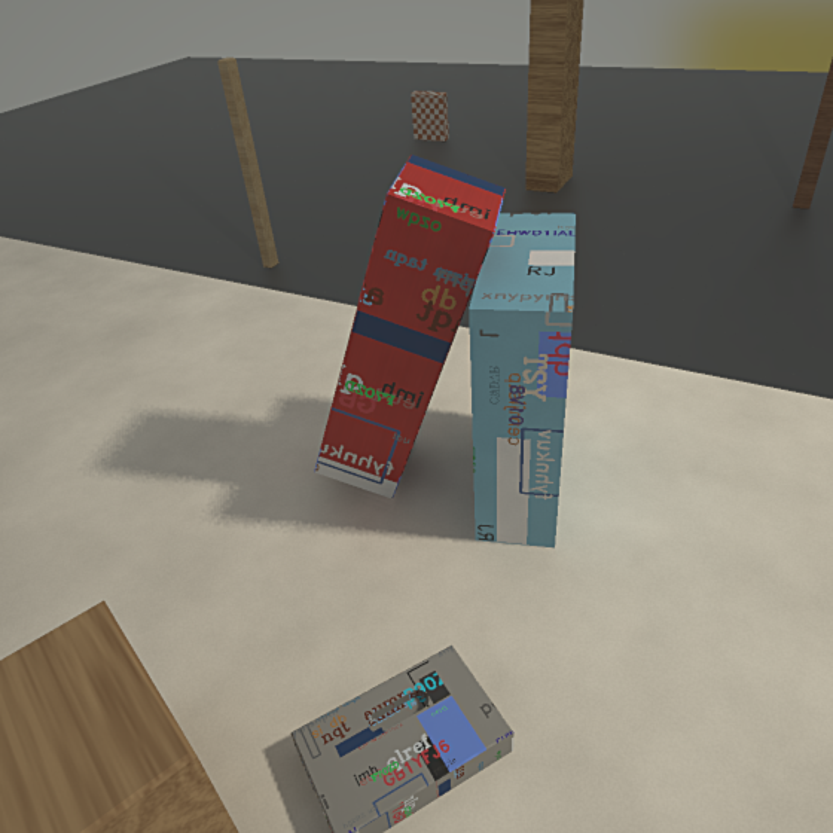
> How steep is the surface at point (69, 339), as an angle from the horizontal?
About 0 deg.
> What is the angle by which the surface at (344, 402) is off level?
About 90 deg.
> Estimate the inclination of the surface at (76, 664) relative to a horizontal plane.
About 0 deg.
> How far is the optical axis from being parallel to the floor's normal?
About 53 deg.
